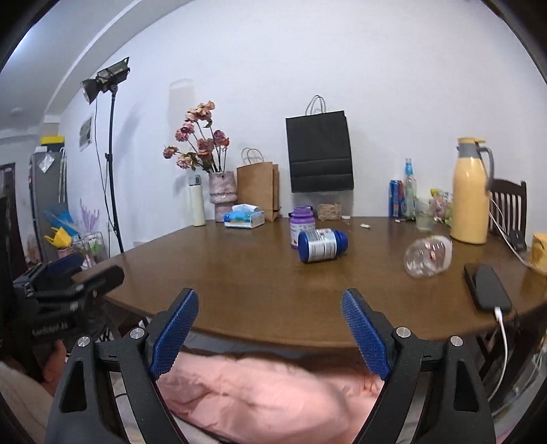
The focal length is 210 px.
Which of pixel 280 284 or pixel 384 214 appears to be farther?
pixel 384 214

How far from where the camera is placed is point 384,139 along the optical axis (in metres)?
0.777

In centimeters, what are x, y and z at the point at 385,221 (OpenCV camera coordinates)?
(45.8, -4.1, 75.1)

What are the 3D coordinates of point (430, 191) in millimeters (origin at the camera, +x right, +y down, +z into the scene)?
(732, -186, 739)

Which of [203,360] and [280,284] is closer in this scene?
[203,360]

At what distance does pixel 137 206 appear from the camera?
1.287 metres

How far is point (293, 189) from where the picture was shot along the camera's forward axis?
84.6 centimetres

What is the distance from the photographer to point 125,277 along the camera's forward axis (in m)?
0.392

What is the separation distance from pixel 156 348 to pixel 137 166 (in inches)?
60.28

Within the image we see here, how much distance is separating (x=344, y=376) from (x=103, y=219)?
81.58 inches

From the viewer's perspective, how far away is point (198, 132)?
989 mm

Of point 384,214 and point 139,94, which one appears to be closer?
point 384,214

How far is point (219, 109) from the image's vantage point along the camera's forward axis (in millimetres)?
951

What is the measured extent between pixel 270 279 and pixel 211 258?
19.4 cm

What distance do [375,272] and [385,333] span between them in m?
0.318

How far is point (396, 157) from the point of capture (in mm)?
782

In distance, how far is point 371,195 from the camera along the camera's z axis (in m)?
0.864

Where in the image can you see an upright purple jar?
(302, 225)
